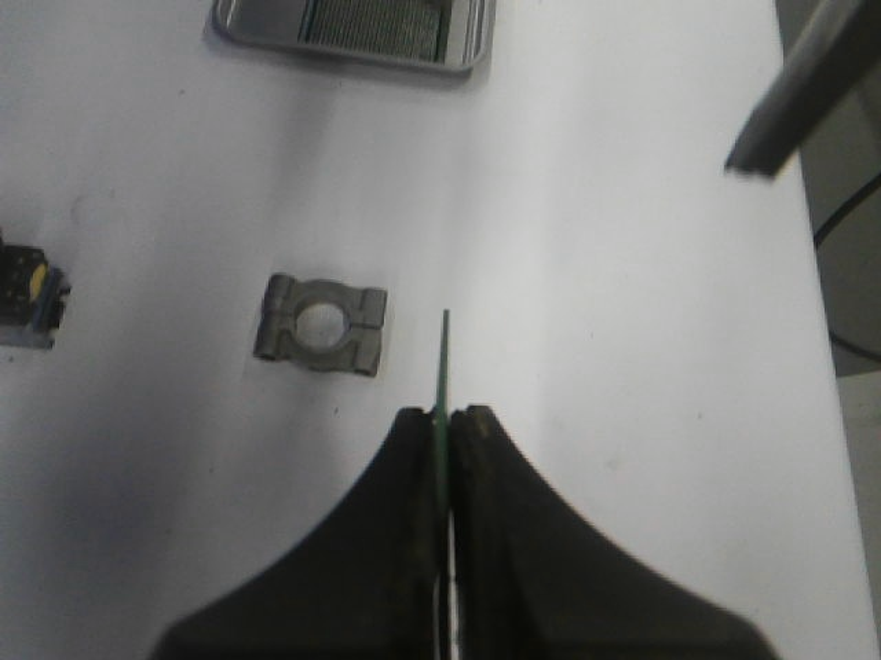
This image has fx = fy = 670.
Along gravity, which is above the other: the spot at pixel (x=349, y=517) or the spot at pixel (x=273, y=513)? the spot at pixel (x=349, y=517)
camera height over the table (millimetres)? 287 millimetres
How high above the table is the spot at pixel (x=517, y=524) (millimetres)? 205 millimetres
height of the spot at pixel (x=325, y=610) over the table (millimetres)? 221 millimetres
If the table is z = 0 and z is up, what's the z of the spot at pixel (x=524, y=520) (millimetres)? 204 millimetres
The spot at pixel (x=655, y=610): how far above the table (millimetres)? 223 millimetres
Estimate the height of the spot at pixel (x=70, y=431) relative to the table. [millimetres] 0 millimetres
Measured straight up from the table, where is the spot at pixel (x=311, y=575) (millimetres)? 213 millimetres
